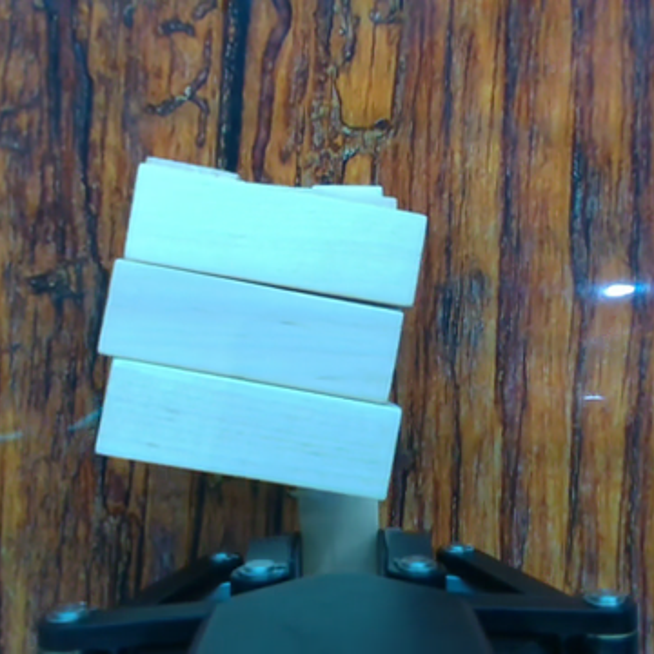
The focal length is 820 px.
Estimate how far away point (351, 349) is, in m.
0.214
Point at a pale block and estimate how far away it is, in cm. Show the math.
Pixel: (195, 420)
Opposite edges: (104, 406), (393, 454)
Size in the image = √((393 - 104)² + (454 - 406)²) = 293 px
Physical size ≈ 7.5 cm
Distance from the camera = focal length · physical size / size in the image = 820 · 7.5 / 293 = 21.0 cm
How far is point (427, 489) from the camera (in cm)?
30.5
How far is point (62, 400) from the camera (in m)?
0.293
